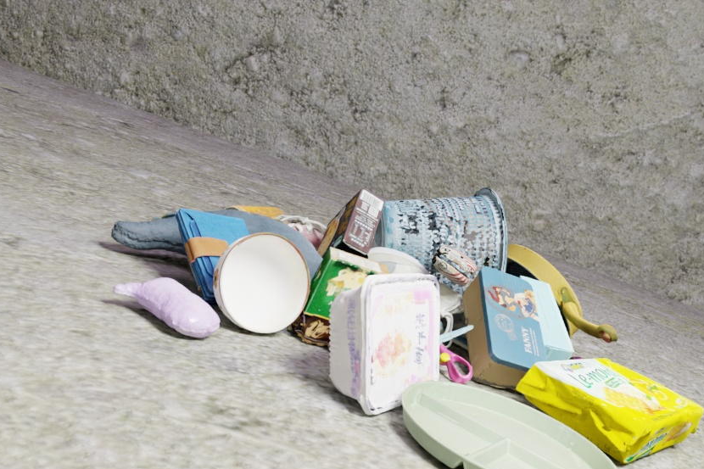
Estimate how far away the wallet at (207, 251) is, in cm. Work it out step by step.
Opposite edges: (212, 213), (212, 303)
Physical span ≈ 11.2 cm
Apparent span = 303 - 213 = 90 px
Focal length ≈ 780 px
Distance from the camera = focal length × physical span / apparent span = 780 × 11.2 / 90 = 97.1 cm
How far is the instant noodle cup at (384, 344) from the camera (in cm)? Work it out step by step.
Opposite edges: (380, 273), (379, 414)
Physical span ≈ 14.9 cm
Apparent span = √((380 - 379)² + (414 - 273)²) = 141 px
Distance from the camera = focal length × physical span / apparent span = 780 × 14.9 / 141 = 82.4 cm
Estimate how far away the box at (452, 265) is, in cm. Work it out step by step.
Opposite edges: (436, 253), (473, 278)
Physical span ≈ 6.6 cm
Apparent span = √((473 - 436)² + (278 - 253)²) = 45 px
Distance from the camera = focal length × physical span / apparent span = 780 × 6.6 / 45 = 114.4 cm
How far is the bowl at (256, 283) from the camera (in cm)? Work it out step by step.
Opposite edges: (262, 232), (262, 334)
Physical span ≈ 11.7 cm
Apparent span = 334 - 232 = 102 px
Distance from the camera = focal length × physical span / apparent span = 780 × 11.7 / 102 = 89.5 cm
